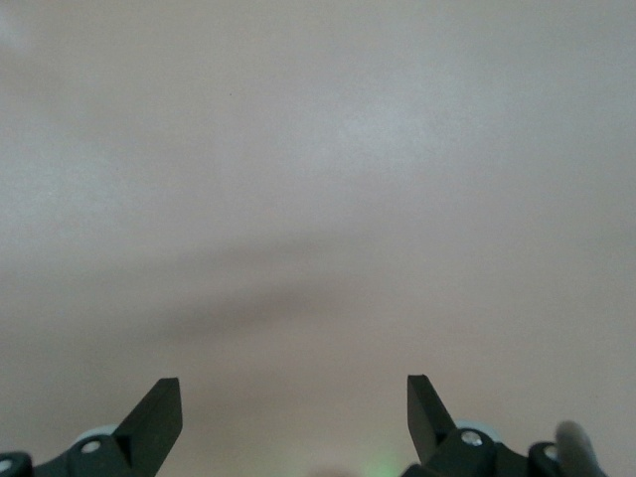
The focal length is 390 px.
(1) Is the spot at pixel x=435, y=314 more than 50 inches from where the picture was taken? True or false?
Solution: False.
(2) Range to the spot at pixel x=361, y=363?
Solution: 26.3 inches.
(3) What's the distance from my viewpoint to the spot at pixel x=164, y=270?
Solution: 25.5 inches.
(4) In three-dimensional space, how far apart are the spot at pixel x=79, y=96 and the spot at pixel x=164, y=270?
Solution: 12.1 inches.
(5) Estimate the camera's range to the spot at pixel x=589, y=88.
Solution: 23.4 inches.
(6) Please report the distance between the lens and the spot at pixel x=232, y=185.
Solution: 24.6 inches.
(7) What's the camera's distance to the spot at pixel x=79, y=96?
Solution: 23.9 inches.
